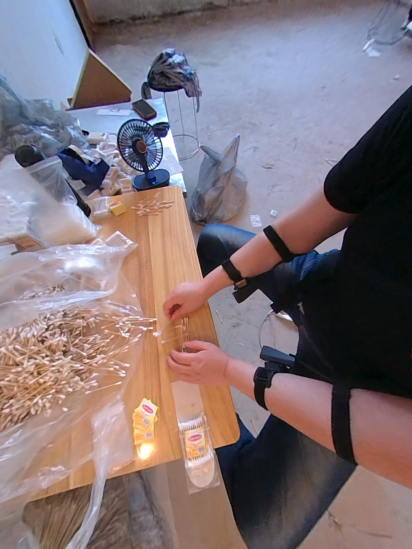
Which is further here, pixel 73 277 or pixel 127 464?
pixel 73 277

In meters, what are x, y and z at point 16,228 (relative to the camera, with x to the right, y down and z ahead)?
(-0.543, -0.131, 0.511)

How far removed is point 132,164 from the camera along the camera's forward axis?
0.675 meters

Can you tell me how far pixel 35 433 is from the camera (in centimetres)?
33.2

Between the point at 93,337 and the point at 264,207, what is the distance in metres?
1.238

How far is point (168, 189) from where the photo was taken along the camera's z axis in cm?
65.9

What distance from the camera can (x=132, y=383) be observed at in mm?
412

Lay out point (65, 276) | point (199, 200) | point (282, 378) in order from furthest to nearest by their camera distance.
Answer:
point (199, 200) → point (65, 276) → point (282, 378)

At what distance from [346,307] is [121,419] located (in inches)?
21.17

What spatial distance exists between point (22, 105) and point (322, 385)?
1389 millimetres

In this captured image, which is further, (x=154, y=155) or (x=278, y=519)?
(x=154, y=155)

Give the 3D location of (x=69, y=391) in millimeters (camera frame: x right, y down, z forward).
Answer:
(-286, 245, 374)

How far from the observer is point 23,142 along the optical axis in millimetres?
746

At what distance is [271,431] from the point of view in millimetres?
442

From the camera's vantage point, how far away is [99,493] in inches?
11.29

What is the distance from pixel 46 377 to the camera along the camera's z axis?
1.165 feet

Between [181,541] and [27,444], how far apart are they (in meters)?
0.735

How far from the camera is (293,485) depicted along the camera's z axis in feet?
1.139

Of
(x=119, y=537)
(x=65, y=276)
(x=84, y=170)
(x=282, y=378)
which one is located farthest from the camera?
(x=84, y=170)

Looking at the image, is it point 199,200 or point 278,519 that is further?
point 199,200

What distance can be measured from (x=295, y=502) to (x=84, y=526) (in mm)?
359

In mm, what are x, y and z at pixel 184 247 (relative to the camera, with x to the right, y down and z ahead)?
(-70, -87, 570)

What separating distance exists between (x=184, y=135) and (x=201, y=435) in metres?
2.084
